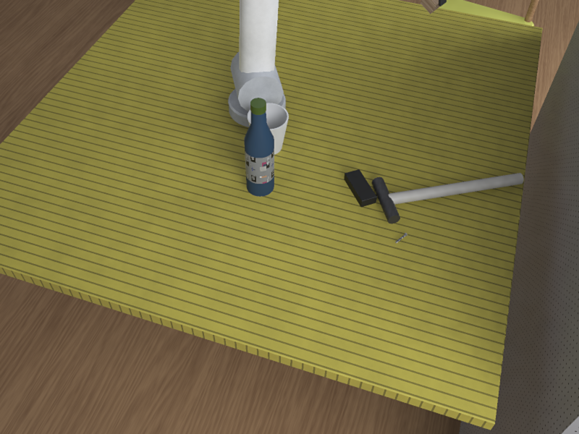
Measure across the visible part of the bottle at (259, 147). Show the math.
Physical size ≈ 5.7 cm
Edge pixels: (244, 147), (273, 147)
Size in pixels = 273 - 244 = 29 px
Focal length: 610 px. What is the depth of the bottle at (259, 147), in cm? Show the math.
Distance = focal length · physical size / size in pixels = 610 · 5.7 / 29 = 119.9 cm
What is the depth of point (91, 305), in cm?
208.7
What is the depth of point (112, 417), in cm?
183.9
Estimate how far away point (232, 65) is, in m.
1.419
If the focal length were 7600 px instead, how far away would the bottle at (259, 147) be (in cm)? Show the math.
Distance = focal length · physical size / size in pixels = 7600 · 5.7 / 29 = 1493.8 cm
